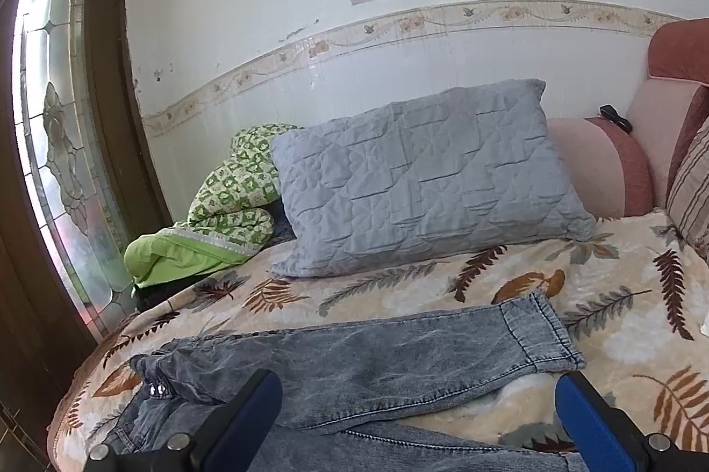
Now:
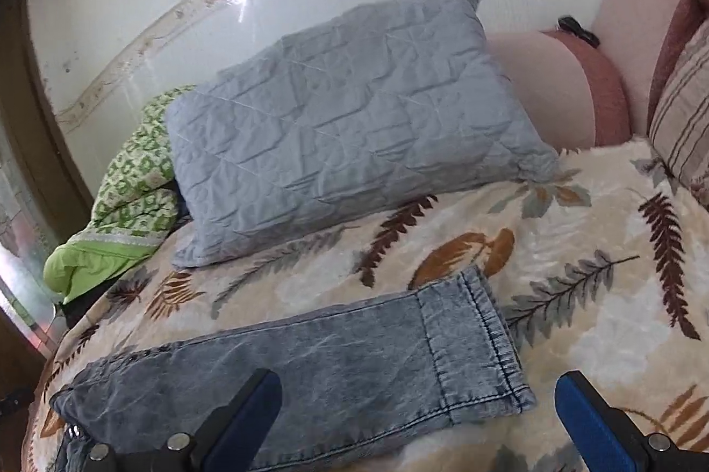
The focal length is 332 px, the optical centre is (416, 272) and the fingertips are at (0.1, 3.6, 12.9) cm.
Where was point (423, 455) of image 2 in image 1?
[518, 389]
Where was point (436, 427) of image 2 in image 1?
[526, 372]
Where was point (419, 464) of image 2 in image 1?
[514, 395]
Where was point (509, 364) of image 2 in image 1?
[567, 343]
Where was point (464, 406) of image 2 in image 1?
[543, 361]
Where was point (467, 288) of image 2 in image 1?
[536, 303]
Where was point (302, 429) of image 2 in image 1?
[424, 383]
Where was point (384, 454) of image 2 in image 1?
[489, 392]
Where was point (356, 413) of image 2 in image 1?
[465, 371]
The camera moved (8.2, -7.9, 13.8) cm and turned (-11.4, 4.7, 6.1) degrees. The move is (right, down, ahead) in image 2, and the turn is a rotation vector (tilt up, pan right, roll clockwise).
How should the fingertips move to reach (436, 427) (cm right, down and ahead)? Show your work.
Same point in image 1: (526, 372)
Lens distortion: small
Corrected for the turn = (526, 372) rotated by (11.4, -4.7, -6.1) degrees = (499, 292)
Disparity in y = 292 − 427 = -135 px
Pixels from centre = 292 − 272 = 20 px
Depth = (focal length × move down − pixels from centre × move ahead) ÷ disparity = (332 × (-7.9) − 20 × 13.8) ÷ (-135) = (-2622.8 − 276) ÷ (-135) = -2898.8 ÷ (-135) = 21.5 cm
Right of the camera ≈ 1.4 cm
Down from the camera ≈ 10.9 cm
From the fingertips = (right, down, depth) − fingertips = (1.4, 10.9, 21.5) − (0.1, 3.6, 12.9) = (1.3, 7.3, 8.6) cm
Would the fingertips close on that exact spot? no
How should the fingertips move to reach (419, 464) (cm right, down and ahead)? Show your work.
Same point in image 1: (514, 395)
Lens distortion: too large to triangulate
Estimated depth ≈ 19.5 cm
Right of the camera ≈ 0.2 cm
Down from the camera ≈ 12.8 cm
From the fingertips = (right, down, depth) − fingertips = (0.2, 12.8, 19.5) − (0.1, 3.6, 12.9) = (0.1, 9.2, 6.6) cm
Would the fingertips close on that exact spot? no
